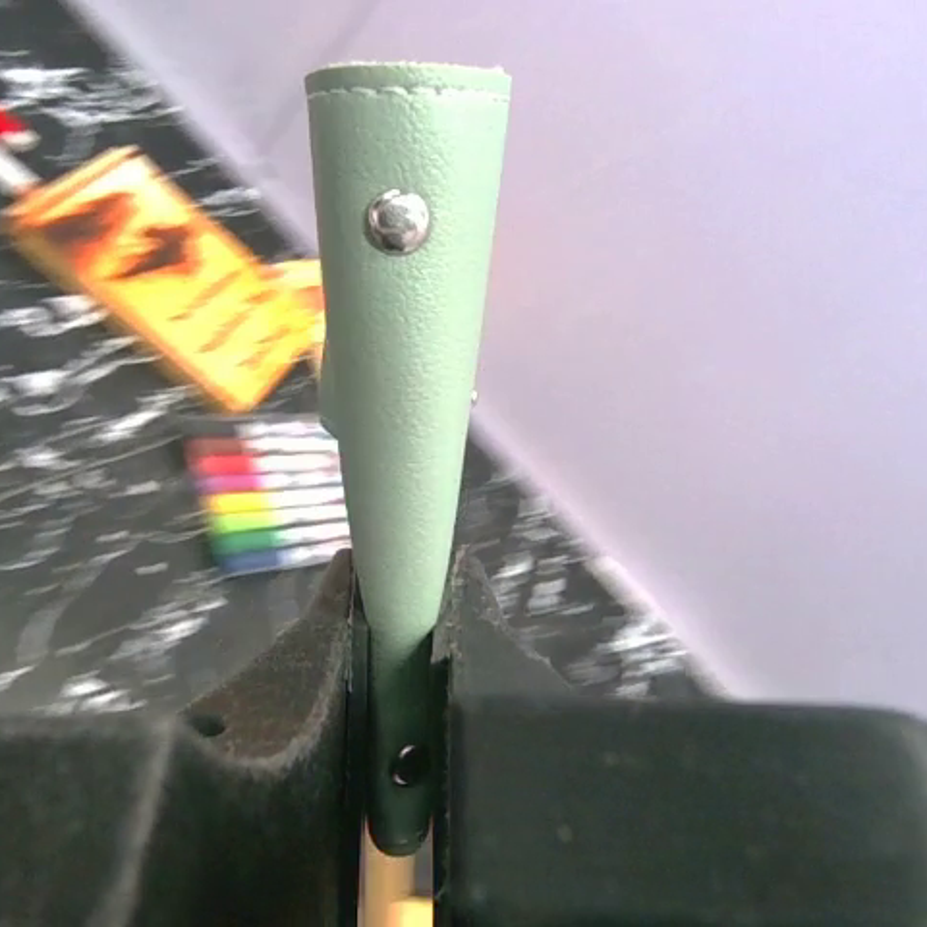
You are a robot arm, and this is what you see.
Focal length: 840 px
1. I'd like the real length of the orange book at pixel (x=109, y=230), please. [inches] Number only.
7.1
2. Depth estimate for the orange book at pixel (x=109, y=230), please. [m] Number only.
0.518
